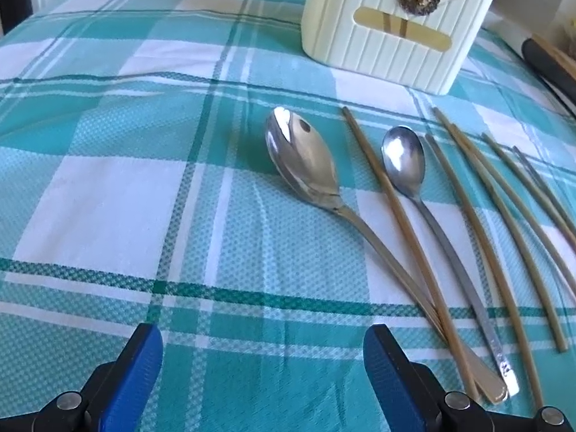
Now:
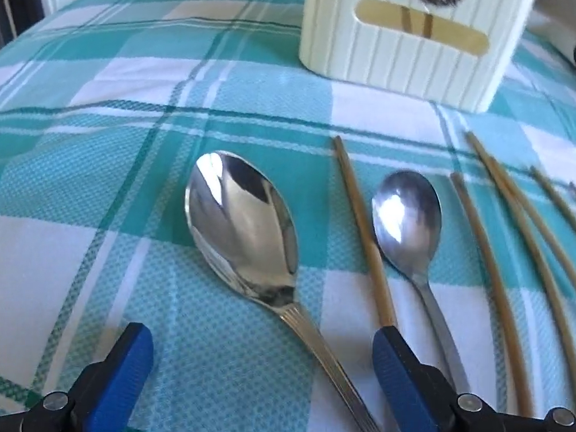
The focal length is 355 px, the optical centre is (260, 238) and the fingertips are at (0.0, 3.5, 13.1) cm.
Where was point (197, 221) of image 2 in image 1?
[276, 152]
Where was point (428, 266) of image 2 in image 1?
[419, 191]
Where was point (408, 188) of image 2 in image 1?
[405, 136]
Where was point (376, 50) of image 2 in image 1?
[366, 46]
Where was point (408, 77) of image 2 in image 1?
[389, 67]
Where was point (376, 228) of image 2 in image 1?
[385, 163]
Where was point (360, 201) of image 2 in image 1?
[369, 148]
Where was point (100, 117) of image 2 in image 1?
[155, 85]
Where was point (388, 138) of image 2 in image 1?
[378, 110]
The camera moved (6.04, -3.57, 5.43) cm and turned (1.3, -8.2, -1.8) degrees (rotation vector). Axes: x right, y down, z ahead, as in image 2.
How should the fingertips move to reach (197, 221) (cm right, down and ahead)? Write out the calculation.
Same point in image 1: (276, 152)
Lens distortion: small
With the camera's turn undone = (276, 152) rotated by (-1.3, 8.2, 1.8) degrees = (330, 160)
Parallax in x = 330 - 197 = 133 px
Pixels from centre = 330 - 260 = 70 px
Depth = (focal length * move right - pixels from centre * move ahead) / parallax = (355 * 6.04 - 70 * 5.43) / 133 = (2144.2 - 380.1) / 133 = 1764.1 / 133 = 13.3 cm
Right of the camera = (x - centre x) * depth / focal length = (197 - 260) * 13.3 / 355 = -2.4 cm
Down from the camera = (y - centre y) * depth / focal length = (221 - 238) * 13.3 / 355 = -0.6 cm
Offset = (right, down, depth) - fingertips = (-2.4, -0.6, 13.3) - (0.0, 3.5, 13.1) = (-2.4, -4.1, 0.2) cm
Between the fingers? no
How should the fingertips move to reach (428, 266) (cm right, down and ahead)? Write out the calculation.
Same point in image 1: (419, 191)
Lens distortion: too large to triangulate
Depth by eye: about 14.3 cm
Right of the camera: about 7.4 cm
Down from the camera: about 1.2 cm
Offset = (right, down, depth) - fingertips = (7.4, 1.2, 14.3) - (0.0, 3.5, 13.1) = (7.4, -2.3, 1.2) cm
Between the fingers? no
